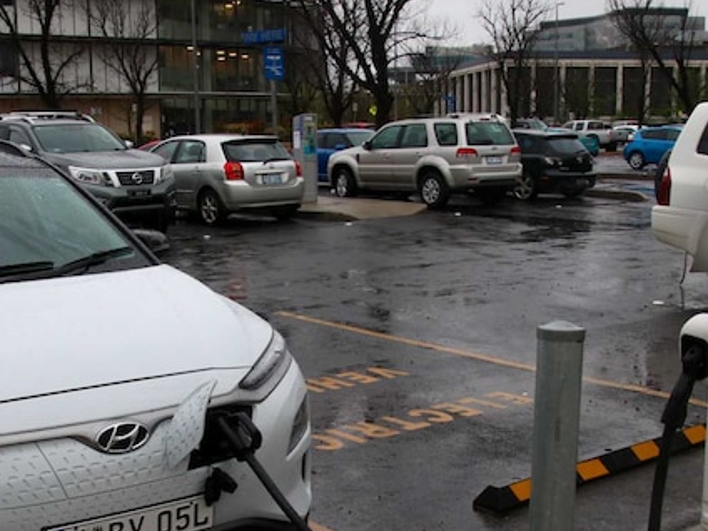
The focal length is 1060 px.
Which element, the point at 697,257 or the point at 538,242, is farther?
the point at 538,242

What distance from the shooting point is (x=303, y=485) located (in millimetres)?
3811

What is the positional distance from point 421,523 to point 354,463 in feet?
2.98

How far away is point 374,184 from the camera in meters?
24.3

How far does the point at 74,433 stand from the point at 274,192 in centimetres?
1670

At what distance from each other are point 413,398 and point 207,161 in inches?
520

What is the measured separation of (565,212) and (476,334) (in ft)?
41.2

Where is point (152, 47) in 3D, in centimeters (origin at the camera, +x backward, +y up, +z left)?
(-6626, 1341, 1245)

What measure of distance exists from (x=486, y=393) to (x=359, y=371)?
107 cm

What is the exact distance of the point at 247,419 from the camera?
3.47m

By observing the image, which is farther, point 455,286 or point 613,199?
point 613,199

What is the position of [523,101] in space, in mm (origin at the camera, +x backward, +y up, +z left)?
(-66049, 9874, -10195)

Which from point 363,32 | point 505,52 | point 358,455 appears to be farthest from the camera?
point 505,52

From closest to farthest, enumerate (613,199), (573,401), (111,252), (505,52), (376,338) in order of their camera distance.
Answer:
(573,401) < (111,252) < (376,338) < (613,199) < (505,52)

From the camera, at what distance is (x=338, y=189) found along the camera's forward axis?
25613 mm

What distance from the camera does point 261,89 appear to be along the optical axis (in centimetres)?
7265

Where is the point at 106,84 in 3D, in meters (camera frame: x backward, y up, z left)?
(-64.59, 10.93, 15.02)

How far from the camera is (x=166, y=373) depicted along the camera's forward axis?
3.46 m

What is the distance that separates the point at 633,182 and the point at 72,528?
2891cm

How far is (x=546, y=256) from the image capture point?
48.4 ft

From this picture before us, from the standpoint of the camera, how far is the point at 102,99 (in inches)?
2567

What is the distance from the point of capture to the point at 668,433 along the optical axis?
3.13m

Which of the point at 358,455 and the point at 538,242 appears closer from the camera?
the point at 358,455
